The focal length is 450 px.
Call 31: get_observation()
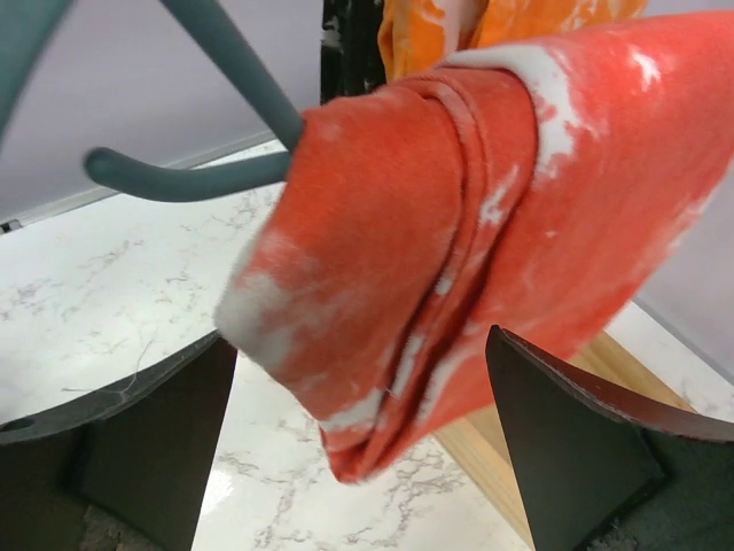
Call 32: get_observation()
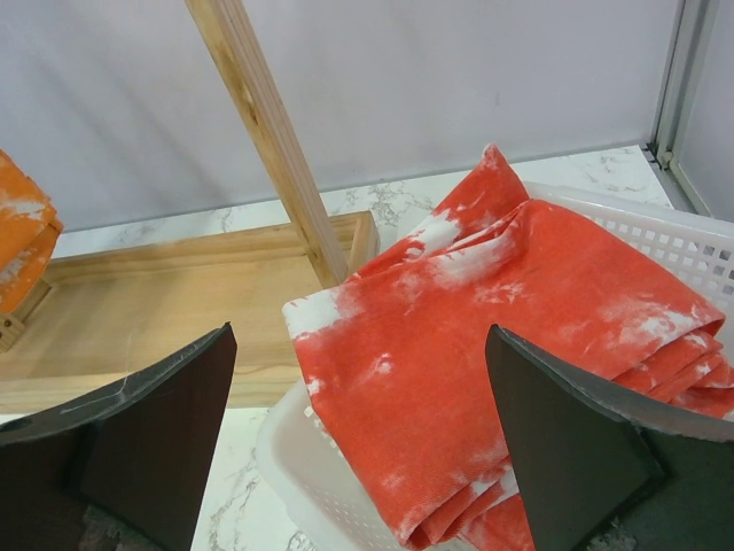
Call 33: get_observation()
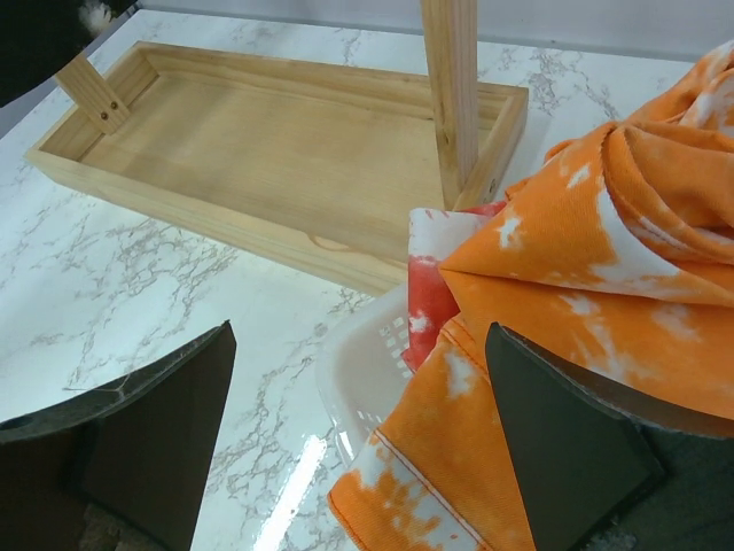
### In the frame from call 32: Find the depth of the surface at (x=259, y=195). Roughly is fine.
78 cm

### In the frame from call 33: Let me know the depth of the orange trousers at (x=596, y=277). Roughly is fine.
17 cm

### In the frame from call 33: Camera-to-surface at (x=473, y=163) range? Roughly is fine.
39 cm

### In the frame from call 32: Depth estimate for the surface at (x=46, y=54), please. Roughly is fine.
65 cm

